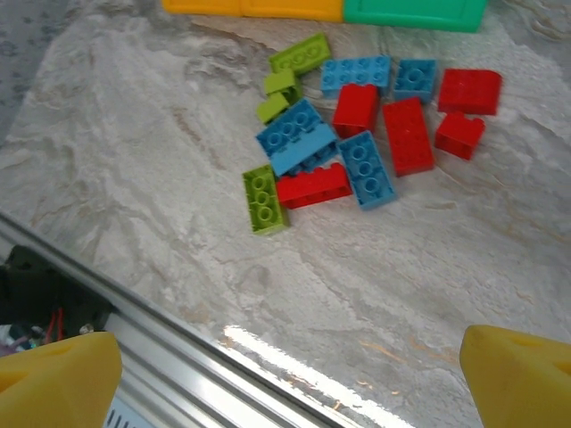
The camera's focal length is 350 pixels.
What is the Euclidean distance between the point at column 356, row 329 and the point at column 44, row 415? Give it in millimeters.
~261 millimeters
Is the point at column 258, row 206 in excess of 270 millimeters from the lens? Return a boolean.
true
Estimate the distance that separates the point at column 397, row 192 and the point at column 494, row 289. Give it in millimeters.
~108 millimeters
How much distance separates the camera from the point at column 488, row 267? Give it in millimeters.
~271 millimeters
